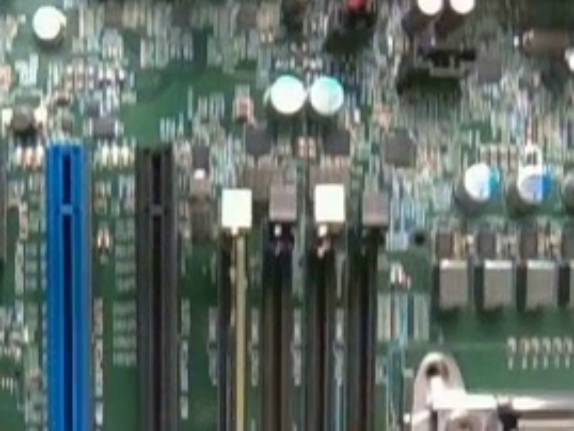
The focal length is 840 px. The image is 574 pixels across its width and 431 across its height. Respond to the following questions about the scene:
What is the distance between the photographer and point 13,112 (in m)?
0.200

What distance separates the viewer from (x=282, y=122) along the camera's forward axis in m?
0.206

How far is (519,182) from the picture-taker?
20.3cm

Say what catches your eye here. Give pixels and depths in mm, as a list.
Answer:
- motherboard [77, 75]: 202 mm

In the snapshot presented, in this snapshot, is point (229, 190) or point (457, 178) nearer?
point (229, 190)

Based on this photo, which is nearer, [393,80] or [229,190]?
[229,190]

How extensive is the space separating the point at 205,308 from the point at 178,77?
0.055 m

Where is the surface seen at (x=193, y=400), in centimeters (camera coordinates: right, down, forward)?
(-2.3, 4.5, 19.9)

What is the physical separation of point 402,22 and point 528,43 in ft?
0.102

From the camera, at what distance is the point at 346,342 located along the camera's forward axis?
20.2 centimetres

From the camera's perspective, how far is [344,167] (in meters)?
0.201

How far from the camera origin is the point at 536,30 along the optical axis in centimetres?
21.3

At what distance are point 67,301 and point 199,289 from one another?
0.104ft

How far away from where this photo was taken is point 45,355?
0.195m

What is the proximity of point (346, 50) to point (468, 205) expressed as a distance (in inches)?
1.86

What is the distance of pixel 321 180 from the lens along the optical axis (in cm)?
19.9

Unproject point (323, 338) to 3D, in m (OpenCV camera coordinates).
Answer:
(0.009, 0.030, 0.202)
